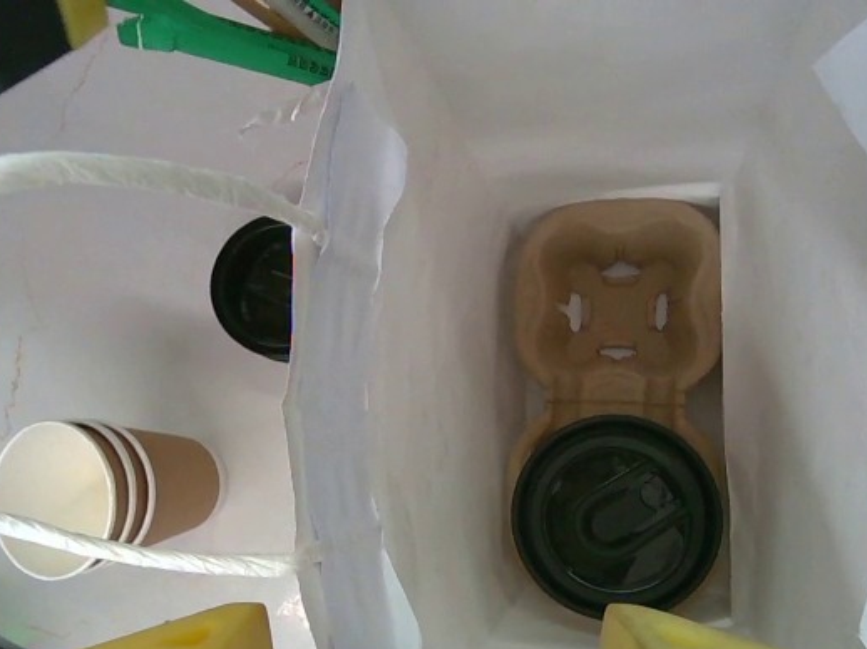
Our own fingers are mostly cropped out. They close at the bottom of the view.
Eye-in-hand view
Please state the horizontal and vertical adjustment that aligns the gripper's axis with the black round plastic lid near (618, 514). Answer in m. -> right 0.077, down 0.093
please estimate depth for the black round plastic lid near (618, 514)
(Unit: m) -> 0.274
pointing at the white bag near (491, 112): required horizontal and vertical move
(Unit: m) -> right 0.020, up 0.059
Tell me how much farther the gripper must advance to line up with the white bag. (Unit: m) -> 0.189
